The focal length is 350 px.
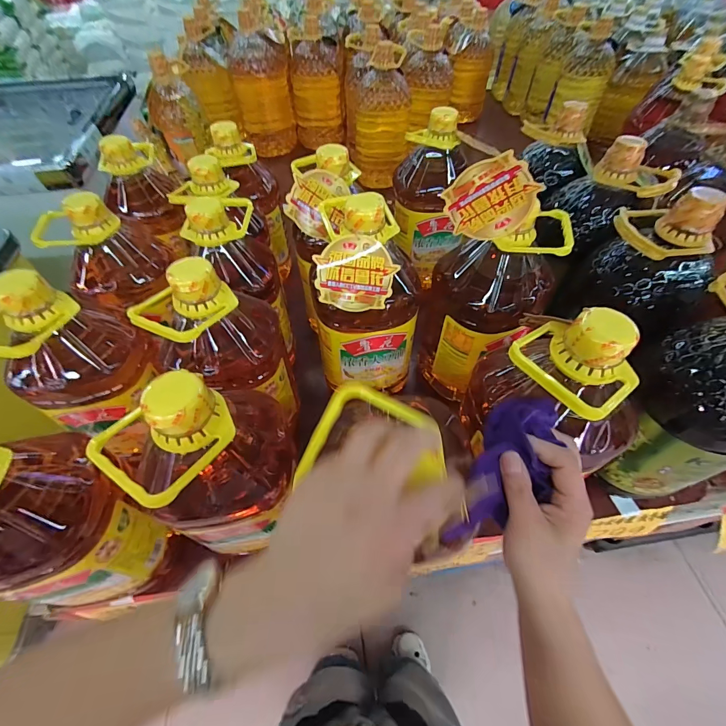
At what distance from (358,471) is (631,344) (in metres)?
0.244

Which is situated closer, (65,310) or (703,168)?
(65,310)

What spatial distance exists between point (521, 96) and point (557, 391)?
64.65 inches

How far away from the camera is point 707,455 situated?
38.3cm

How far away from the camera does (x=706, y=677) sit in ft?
4.011

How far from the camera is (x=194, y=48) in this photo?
107.0 centimetres

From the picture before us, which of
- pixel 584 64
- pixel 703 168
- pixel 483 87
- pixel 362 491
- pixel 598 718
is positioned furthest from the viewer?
pixel 483 87

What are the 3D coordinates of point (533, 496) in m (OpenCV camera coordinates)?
(0.125, 0.098, 0.253)

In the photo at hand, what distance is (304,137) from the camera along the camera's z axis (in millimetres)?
1273

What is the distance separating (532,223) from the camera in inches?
16.21

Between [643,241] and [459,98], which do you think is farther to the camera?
[459,98]

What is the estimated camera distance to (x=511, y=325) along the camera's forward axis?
46.1 cm

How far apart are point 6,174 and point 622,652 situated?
283.1 centimetres

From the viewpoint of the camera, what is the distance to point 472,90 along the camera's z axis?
4.575 ft

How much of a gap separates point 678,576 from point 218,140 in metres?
1.923

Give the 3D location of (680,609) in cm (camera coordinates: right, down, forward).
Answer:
(115.1, 89.5, 125.5)

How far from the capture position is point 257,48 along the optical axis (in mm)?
1016

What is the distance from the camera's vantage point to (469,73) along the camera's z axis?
1.358m

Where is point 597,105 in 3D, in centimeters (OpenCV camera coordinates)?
(76.8, -84.1, 113.1)

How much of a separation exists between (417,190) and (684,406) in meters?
0.517

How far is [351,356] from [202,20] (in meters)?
1.381

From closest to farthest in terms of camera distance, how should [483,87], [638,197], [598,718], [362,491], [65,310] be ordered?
[362,491] < [598,718] < [65,310] < [638,197] < [483,87]

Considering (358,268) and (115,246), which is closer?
(358,268)
